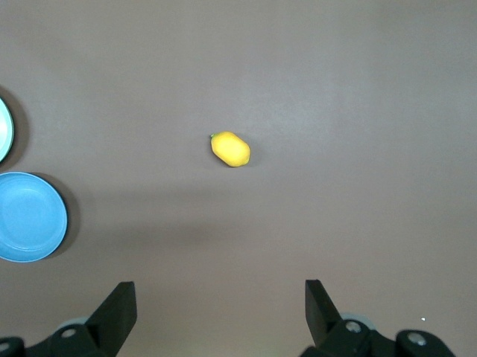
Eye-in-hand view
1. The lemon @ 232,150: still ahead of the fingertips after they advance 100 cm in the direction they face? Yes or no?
No
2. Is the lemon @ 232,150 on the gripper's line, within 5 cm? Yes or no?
No
